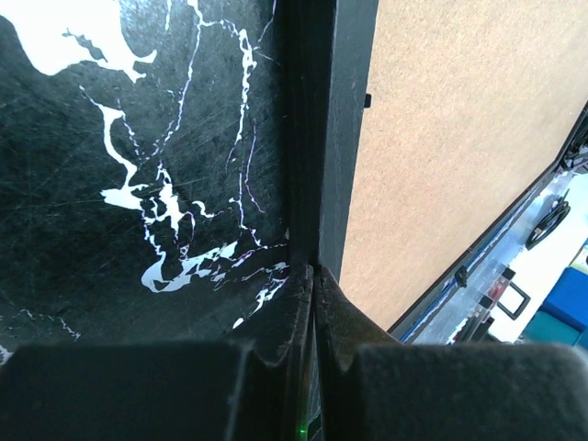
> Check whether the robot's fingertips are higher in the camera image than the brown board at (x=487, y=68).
No.
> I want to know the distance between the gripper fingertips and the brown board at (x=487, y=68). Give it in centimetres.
The brown board at (x=487, y=68) lies roughly 12.4 centimetres from the fingertips.
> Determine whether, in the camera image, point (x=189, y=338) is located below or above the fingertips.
Point (x=189, y=338) appears below the fingertips in the camera image.
